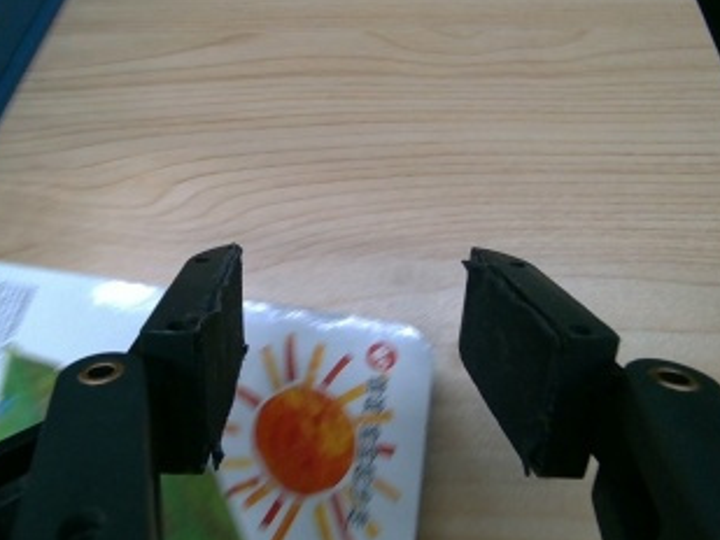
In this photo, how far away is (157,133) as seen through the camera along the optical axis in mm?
166

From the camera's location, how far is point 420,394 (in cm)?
10.2

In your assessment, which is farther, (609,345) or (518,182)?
(518,182)

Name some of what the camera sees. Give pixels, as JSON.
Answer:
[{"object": "orange sun", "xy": [306, 438]}]

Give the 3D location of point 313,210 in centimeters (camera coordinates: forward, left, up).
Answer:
(15.2, 1.4, 1.8)

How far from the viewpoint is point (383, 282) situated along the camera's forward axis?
0.461ft

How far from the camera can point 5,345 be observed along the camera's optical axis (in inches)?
5.12

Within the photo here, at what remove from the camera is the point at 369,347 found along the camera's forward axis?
0.340ft

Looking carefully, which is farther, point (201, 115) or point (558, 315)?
point (201, 115)

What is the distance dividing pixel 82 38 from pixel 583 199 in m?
0.192

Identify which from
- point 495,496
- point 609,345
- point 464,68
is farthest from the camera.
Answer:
point 464,68

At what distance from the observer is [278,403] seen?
9.9cm

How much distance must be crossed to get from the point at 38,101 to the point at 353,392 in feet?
0.535

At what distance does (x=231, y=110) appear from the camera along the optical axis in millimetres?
171

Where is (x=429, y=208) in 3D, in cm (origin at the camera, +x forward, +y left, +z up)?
(15.2, -2.0, 1.8)

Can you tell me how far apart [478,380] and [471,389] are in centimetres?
3.0

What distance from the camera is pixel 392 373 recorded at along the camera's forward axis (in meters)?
0.102

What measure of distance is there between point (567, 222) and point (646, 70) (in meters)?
0.069
